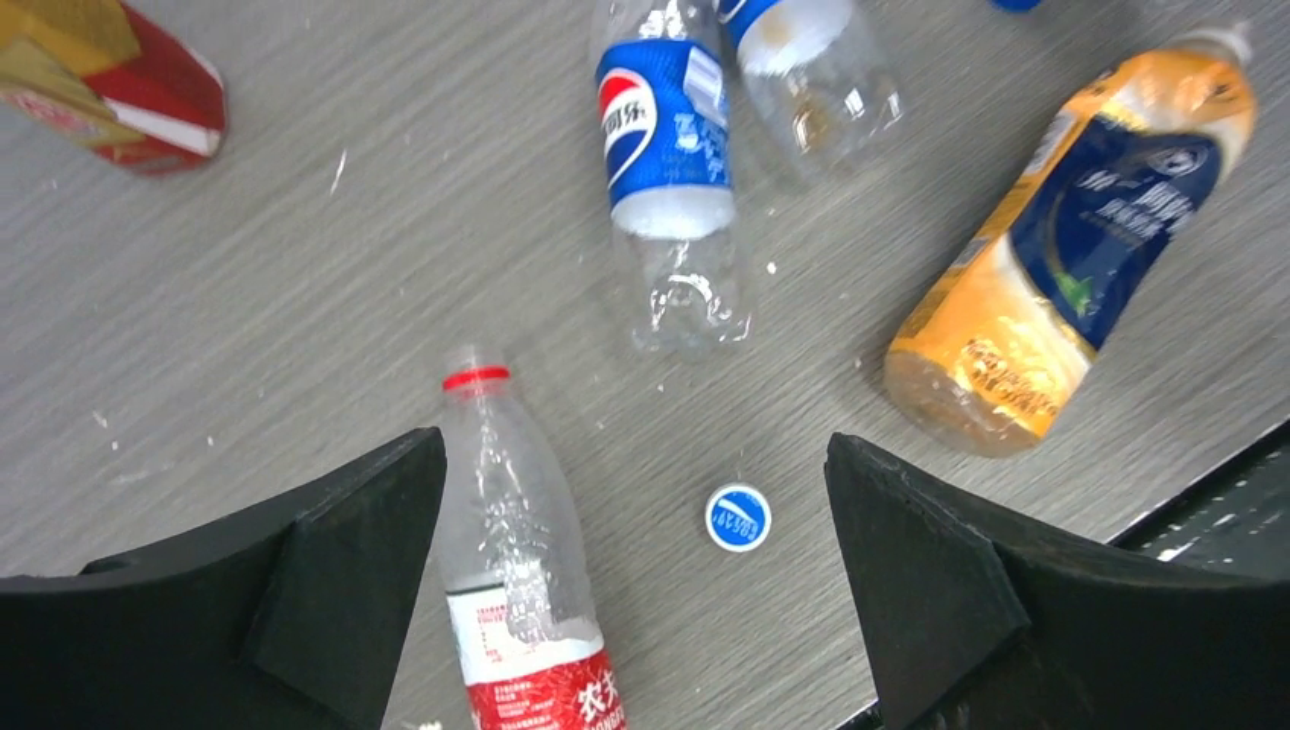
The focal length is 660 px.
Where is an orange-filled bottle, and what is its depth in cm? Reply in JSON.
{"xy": [1001, 338], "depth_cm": 25.0}
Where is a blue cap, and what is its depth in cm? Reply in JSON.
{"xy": [737, 516], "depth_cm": 29.5}
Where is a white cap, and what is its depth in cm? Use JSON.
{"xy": [1229, 37], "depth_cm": 27.6}
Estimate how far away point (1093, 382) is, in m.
0.30
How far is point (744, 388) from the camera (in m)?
0.32
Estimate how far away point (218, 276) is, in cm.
35.9
